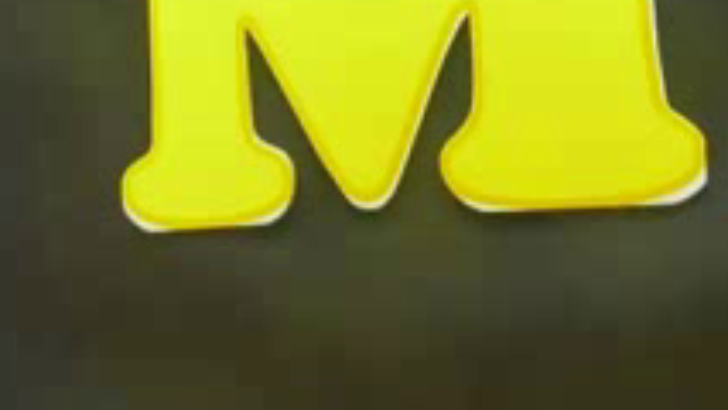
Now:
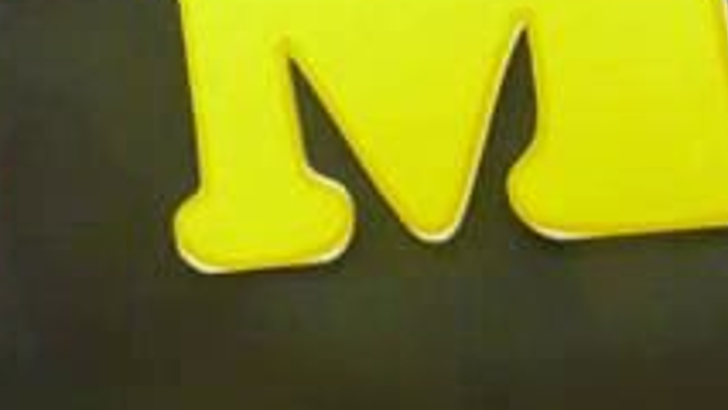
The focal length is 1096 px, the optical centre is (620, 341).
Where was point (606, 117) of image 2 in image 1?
[536, 102]
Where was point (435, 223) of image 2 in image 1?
[370, 192]
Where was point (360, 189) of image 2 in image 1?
[303, 158]
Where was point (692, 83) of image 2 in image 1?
[616, 74]
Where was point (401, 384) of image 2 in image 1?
[325, 345]
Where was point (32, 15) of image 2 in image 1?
out of view
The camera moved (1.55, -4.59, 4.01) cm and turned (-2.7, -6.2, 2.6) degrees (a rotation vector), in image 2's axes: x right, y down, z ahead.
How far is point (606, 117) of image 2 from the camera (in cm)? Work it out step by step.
Same point in image 1: (536, 102)
Lens distortion: too large to triangulate
Estimated depth ≈ 52.6 cm
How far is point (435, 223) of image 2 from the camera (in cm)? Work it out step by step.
Same point in image 1: (370, 192)
Lens distortion: too large to triangulate
Estimated depth ≈ 56.2 cm
